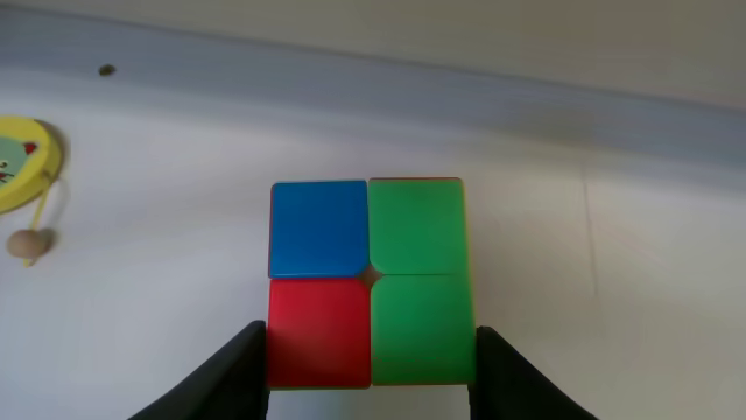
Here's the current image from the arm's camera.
**Question:** Would the horizontal pixel coordinate of the centre be smaller than that of the yellow cat-faced rattle drum?
**Answer:** No

**Question:** A person facing the same way as the camera: which side of the coloured cube at pixel (319, 209) is the yellow cat-faced rattle drum on for them, right or left?
**Answer:** Left

**Question:** If the picture were flipped upside down, would the coloured cube at pixel (319, 209) be below the yellow cat-faced rattle drum?
**Answer:** No

